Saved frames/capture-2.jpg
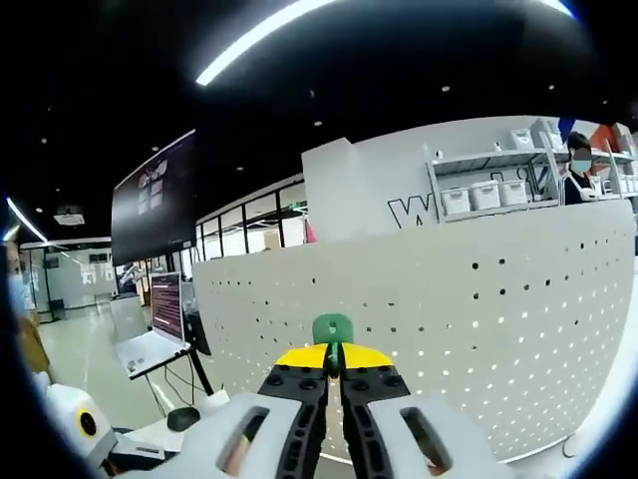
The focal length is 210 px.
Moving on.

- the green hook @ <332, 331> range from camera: 0.12 meters
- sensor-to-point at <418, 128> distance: 2.30 meters
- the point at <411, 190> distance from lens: 2.41 meters
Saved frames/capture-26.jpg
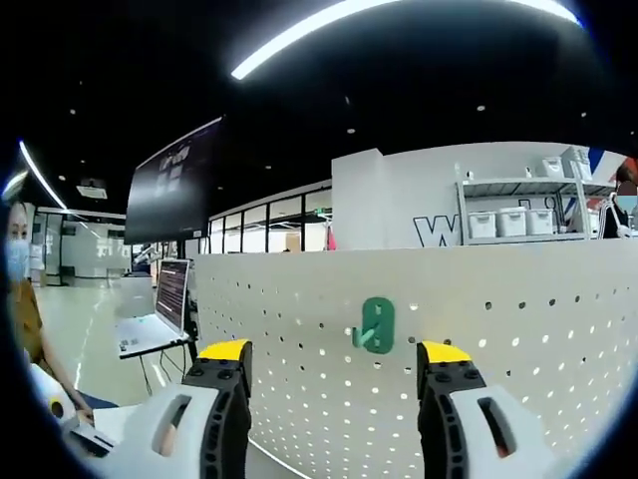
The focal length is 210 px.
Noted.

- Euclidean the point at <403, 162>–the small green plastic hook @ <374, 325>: 2.81 meters
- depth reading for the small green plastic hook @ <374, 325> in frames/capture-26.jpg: 0.15 meters
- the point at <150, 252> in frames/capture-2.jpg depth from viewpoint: 0.49 meters
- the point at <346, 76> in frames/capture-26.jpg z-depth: 1.68 meters
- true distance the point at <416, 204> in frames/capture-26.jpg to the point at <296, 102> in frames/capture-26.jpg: 1.92 meters
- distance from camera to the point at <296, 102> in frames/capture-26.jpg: 2.08 meters
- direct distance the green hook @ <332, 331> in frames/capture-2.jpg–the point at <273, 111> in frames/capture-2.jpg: 2.86 meters
